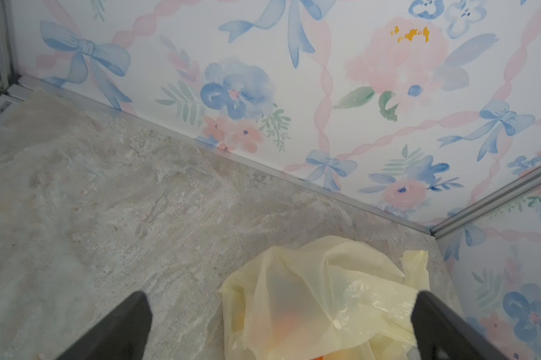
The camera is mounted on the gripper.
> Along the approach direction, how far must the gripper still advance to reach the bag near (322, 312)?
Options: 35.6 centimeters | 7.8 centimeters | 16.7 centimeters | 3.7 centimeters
16.7 centimeters
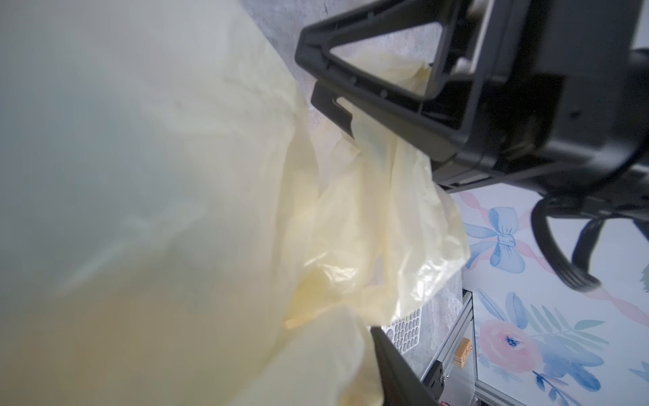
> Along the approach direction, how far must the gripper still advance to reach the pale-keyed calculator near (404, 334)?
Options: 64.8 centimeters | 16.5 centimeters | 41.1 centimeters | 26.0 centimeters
16.5 centimeters
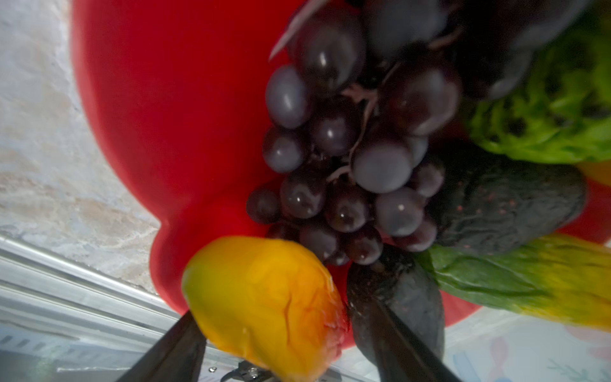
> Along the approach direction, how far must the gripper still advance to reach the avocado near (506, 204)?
1.5 centimeters.
